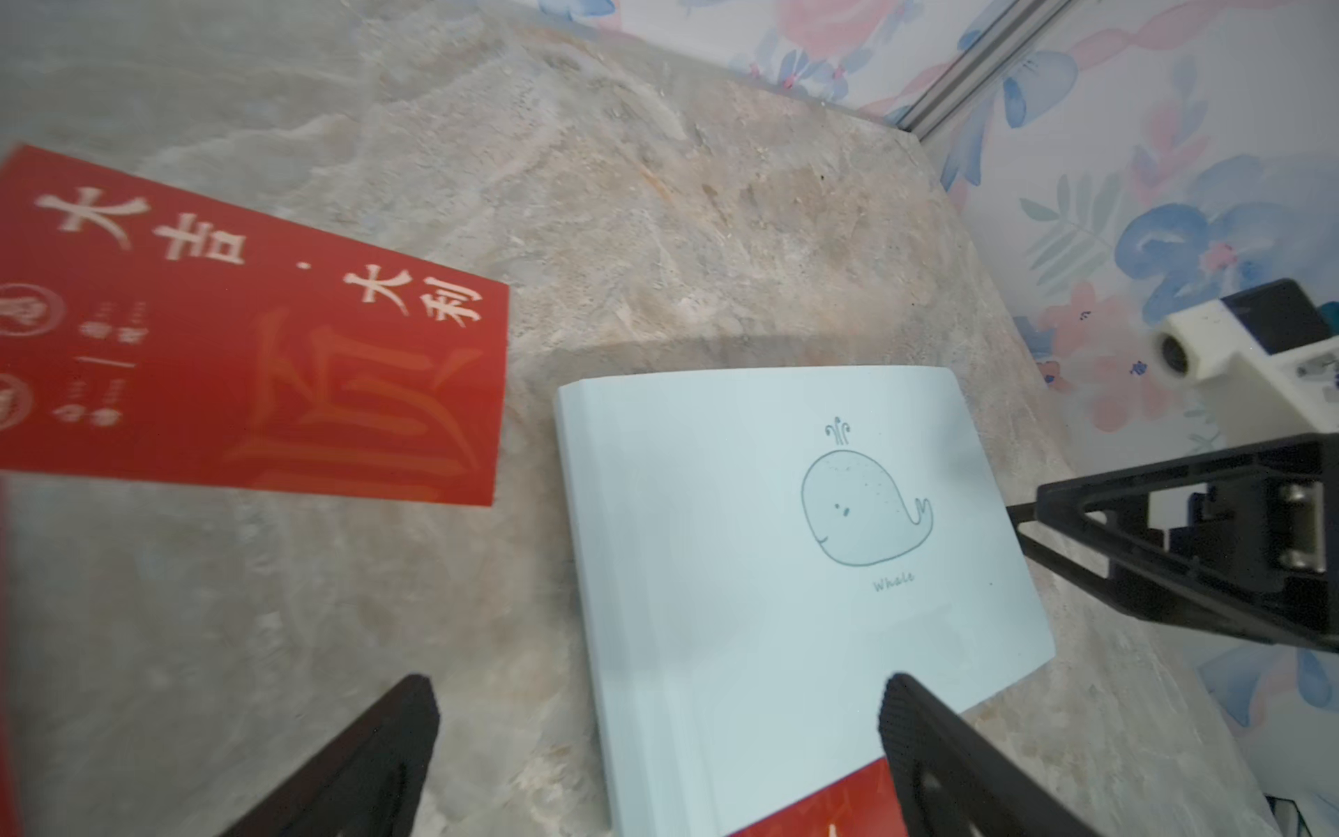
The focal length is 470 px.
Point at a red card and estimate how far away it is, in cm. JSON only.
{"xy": [225, 347], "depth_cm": 14.3}
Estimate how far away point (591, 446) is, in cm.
16.9
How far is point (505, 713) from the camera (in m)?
0.148
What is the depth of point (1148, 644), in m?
0.396
